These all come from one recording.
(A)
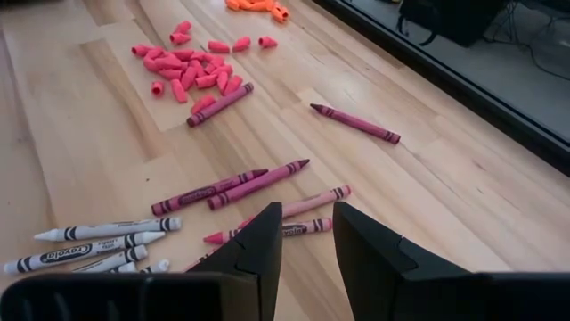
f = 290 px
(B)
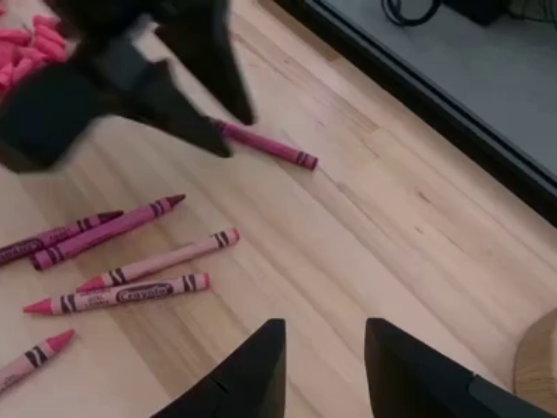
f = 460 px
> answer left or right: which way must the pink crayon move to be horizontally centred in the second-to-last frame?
right
